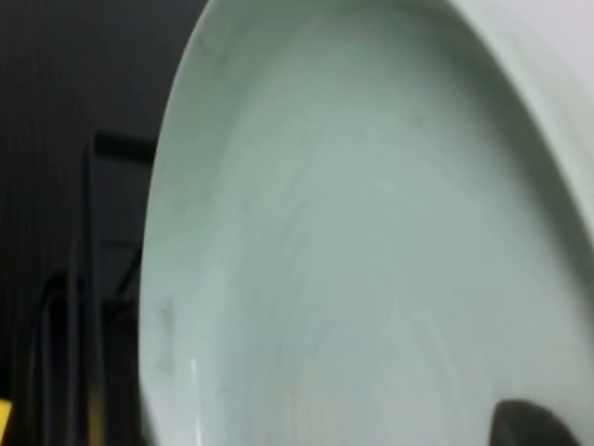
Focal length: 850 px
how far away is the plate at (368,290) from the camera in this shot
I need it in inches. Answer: Approximately 8.5 inches.
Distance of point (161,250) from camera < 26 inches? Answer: Yes.
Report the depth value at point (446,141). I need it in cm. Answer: That's 18.7 centimeters.
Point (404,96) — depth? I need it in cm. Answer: Looks like 19.4 centimeters.
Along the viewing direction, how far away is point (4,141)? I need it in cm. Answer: 36.7 centimeters, roughly.
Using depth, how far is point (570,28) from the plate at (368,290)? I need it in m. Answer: Around 0.353 meters.
